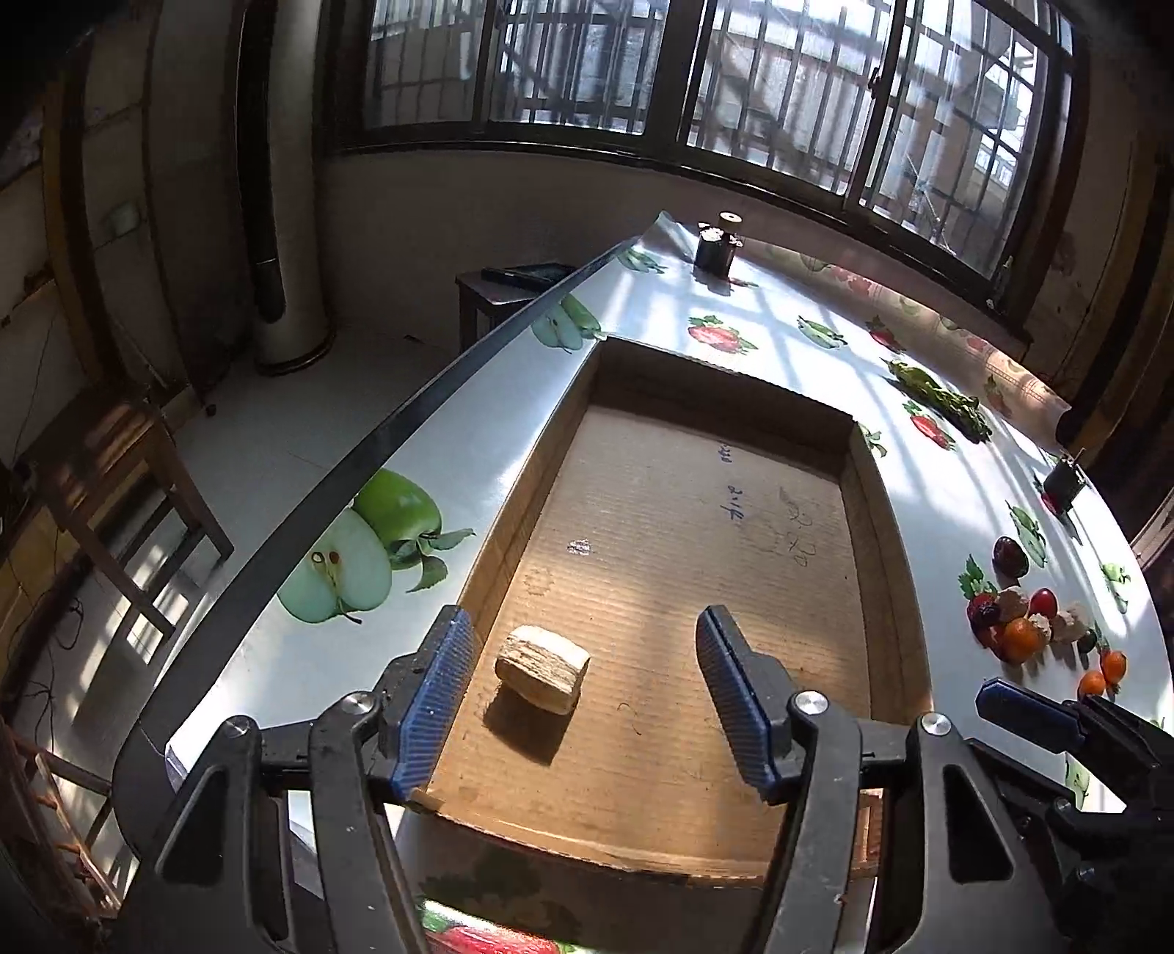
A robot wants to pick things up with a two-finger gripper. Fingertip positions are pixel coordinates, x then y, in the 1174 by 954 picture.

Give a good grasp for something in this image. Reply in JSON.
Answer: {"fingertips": [[500, 755], [574, 606]]}

